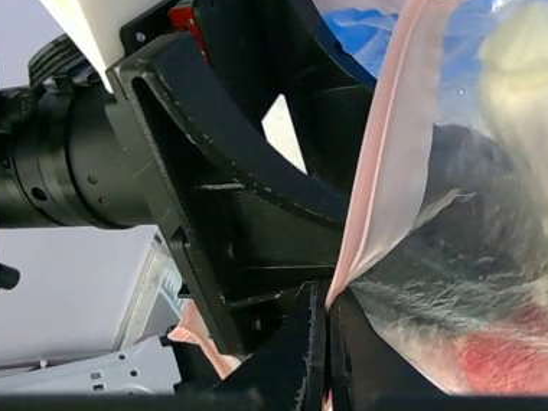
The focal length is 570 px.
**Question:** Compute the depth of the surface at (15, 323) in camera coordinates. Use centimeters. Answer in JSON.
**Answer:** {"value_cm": 76.9}

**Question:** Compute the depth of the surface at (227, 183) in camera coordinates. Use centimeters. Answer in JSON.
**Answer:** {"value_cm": 15.8}

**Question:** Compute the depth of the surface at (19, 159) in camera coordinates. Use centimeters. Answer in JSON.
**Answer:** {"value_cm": 20.0}

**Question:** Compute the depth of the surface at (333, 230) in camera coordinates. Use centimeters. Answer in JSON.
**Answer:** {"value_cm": 15.7}

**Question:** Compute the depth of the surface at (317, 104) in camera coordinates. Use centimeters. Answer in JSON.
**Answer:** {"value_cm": 22.1}

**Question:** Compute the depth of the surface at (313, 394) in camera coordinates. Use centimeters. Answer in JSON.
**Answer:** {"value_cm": 7.8}

